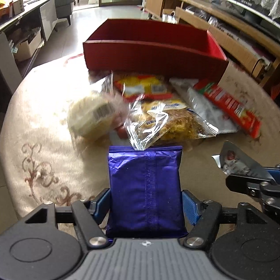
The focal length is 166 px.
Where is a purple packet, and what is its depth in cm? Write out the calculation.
Pixel: (146, 190)
Edges: (110, 192), (181, 192)
Size in the image = 181 - 110 = 71 px
Real size ~ 6.2 cm
Distance from the camera = focal length * real size / size in the image = 166 * 6.2 / 71 = 14.5 cm
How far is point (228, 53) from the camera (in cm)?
50.2
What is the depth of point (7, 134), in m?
0.210
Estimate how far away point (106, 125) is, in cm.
19.0
